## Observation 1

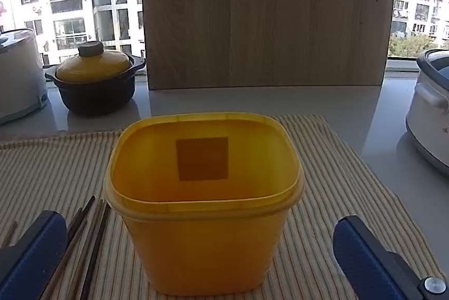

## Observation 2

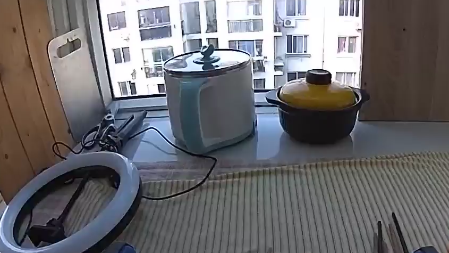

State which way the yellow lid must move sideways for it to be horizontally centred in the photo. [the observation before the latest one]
Right
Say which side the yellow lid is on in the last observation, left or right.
Right
